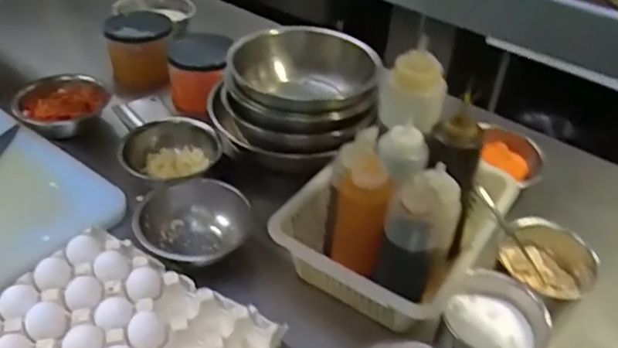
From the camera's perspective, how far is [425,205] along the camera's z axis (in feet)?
2.07

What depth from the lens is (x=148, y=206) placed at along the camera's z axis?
80.0 centimetres

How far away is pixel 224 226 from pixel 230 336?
20.5cm

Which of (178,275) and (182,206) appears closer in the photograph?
(178,275)

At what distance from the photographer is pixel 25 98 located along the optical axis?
102.1cm

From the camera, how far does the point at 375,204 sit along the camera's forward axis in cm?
66.4

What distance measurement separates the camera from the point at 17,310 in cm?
64.5

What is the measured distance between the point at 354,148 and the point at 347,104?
0.509 feet

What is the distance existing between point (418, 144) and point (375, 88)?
17.8cm

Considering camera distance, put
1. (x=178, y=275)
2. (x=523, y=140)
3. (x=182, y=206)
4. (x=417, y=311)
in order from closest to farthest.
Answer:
(x=417, y=311) < (x=178, y=275) < (x=182, y=206) < (x=523, y=140)

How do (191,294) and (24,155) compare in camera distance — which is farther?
(24,155)

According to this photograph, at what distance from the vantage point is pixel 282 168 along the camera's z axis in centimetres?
90.6

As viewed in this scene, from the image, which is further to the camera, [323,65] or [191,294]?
[323,65]

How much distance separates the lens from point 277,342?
0.65 meters

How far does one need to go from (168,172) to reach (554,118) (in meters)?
2.09

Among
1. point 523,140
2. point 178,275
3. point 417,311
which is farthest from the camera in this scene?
point 523,140

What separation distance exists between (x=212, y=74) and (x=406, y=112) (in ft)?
1.60

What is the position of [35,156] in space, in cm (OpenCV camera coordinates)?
(-43.1, -2.7, 91.1)

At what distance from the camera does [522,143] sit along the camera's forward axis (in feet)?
3.22

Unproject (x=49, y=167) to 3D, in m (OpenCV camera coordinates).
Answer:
(-0.402, -0.010, 0.895)

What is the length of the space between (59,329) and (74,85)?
56.6 cm

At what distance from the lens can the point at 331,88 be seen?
1.03 metres

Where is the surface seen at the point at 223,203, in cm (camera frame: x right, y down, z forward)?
(-12.3, 4.2, 83.2)
